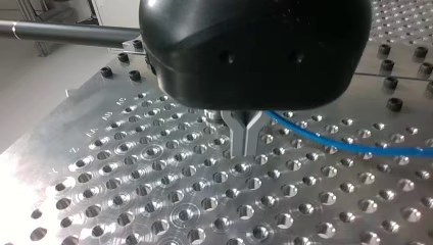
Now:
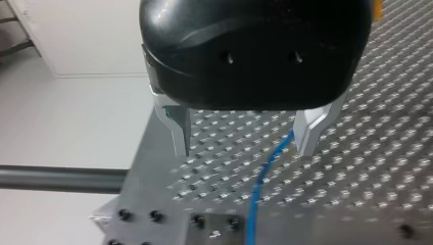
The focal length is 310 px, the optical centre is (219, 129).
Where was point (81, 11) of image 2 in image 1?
out of view
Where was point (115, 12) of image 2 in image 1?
out of view
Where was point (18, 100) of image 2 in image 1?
[72, 66]
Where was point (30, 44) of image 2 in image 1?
[91, 21]
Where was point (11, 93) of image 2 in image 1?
[67, 60]
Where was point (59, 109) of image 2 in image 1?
hidden
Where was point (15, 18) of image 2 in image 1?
out of view
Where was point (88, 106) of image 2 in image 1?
hidden
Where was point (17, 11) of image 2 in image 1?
out of view
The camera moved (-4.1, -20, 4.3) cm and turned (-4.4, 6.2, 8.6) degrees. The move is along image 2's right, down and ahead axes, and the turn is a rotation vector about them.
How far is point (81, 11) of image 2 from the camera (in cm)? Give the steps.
In image 1: out of view, so can't triangulate
Depth by eye: about 142.5 cm
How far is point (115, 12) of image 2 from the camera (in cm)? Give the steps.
In image 1: out of view, so can't triangulate
Depth by eye: about 141.0 cm
